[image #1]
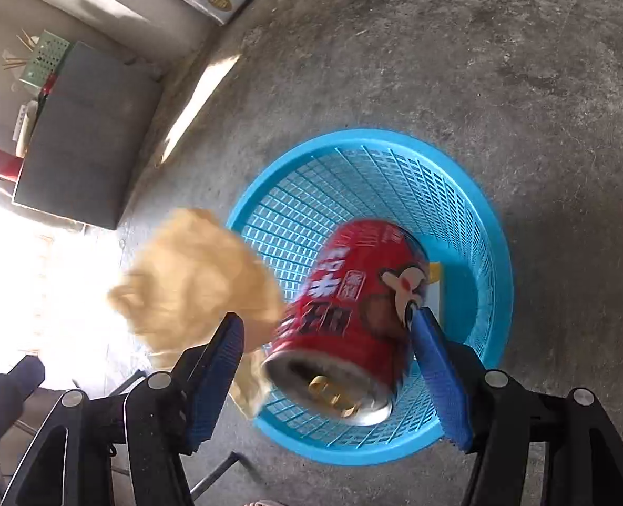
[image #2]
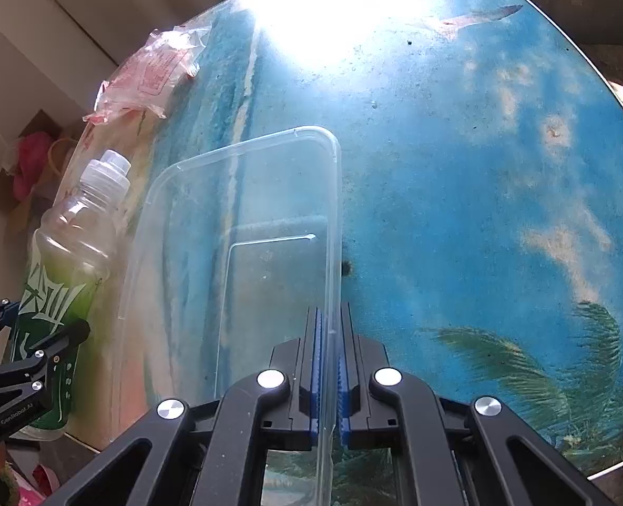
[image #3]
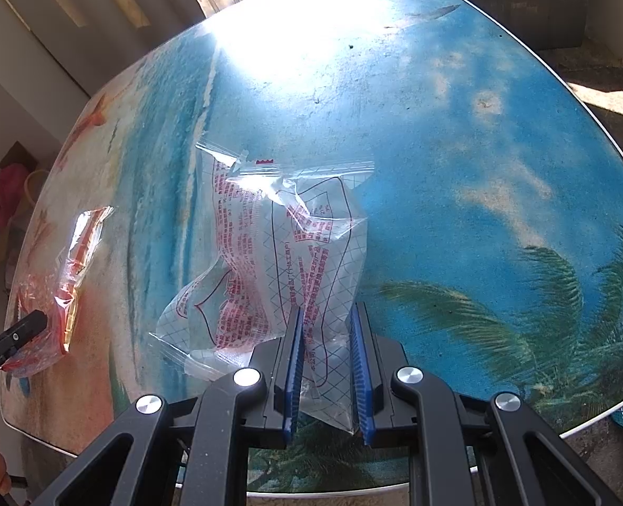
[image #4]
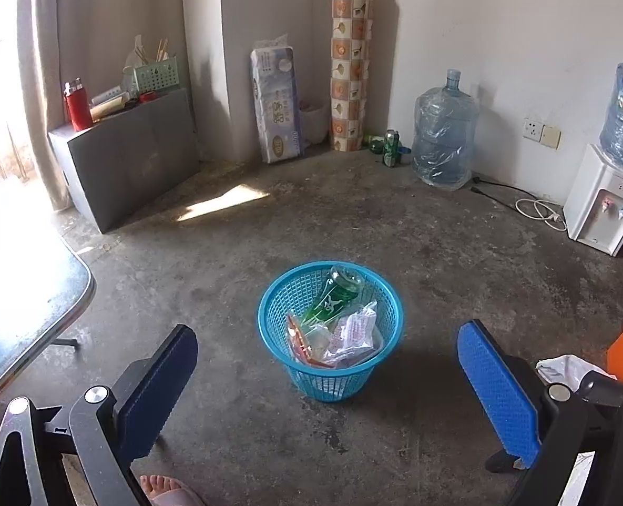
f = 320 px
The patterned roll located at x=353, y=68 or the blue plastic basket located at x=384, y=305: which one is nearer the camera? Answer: The blue plastic basket
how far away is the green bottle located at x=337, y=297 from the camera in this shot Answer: About 0.591 meters
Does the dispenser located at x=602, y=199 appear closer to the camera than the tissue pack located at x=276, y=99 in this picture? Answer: Yes
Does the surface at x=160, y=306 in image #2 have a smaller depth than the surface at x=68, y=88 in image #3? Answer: Yes
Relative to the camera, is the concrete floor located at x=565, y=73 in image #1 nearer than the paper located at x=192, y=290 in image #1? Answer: No
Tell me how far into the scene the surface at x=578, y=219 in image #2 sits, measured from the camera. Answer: About 0.113 meters
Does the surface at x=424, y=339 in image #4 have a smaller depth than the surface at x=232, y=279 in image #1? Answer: No
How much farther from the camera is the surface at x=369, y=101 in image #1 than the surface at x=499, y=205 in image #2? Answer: 0.359 meters
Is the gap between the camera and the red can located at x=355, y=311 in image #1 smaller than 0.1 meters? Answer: No
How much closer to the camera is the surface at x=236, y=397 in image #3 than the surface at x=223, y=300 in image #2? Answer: 0.101 meters
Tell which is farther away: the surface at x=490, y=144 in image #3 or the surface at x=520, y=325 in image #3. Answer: The surface at x=490, y=144 in image #3
